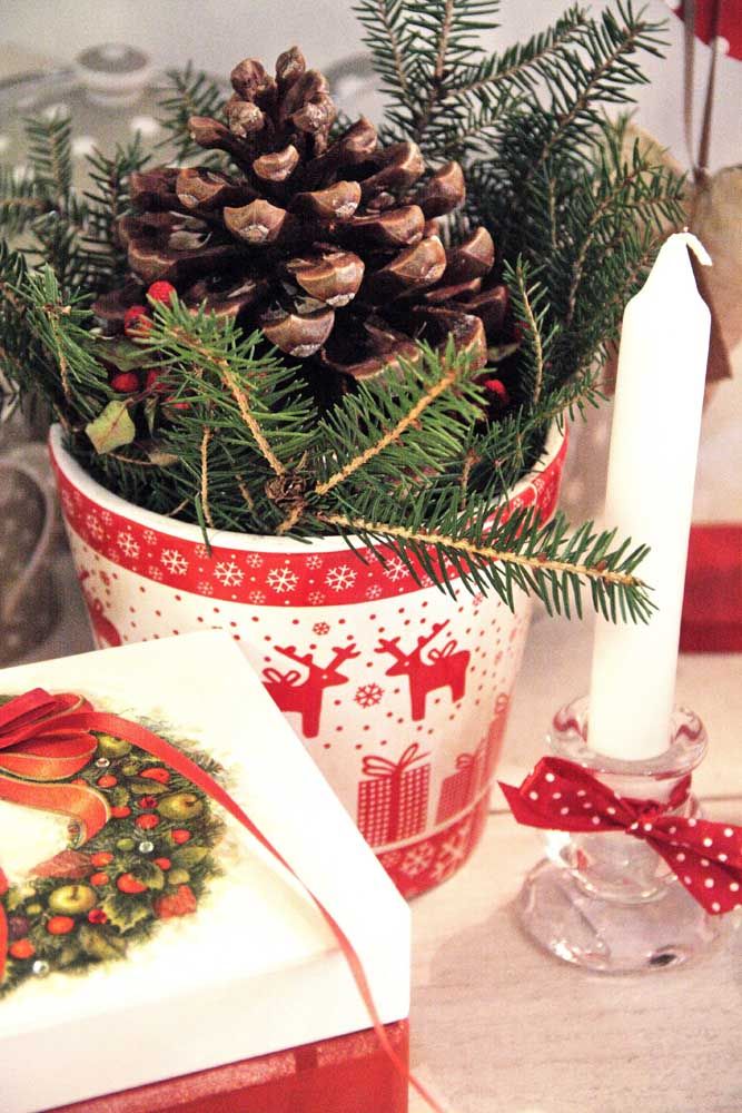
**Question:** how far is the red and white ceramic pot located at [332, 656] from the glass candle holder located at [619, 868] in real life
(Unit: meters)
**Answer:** ~0.102 metres

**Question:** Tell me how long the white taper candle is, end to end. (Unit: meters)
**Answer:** ~0.128 metres

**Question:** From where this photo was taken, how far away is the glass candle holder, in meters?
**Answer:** ~0.519 metres

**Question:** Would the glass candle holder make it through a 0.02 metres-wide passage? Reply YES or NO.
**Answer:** NO

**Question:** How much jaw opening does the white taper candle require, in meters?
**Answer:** ~0.021 metres

